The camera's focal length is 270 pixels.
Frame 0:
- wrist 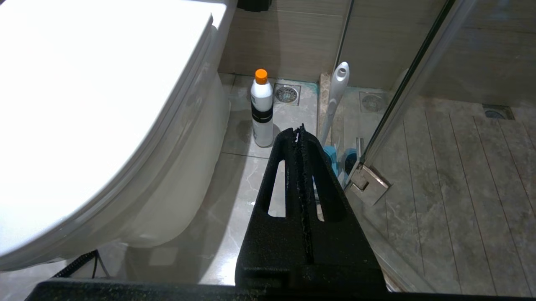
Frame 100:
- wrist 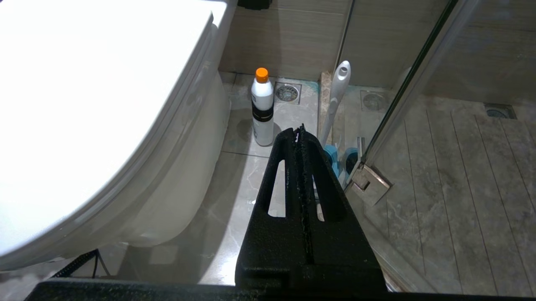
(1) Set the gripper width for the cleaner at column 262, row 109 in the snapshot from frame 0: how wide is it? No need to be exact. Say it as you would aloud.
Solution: six centimetres
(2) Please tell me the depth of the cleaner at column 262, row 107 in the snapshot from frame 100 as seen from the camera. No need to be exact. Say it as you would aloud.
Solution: seventy-four centimetres
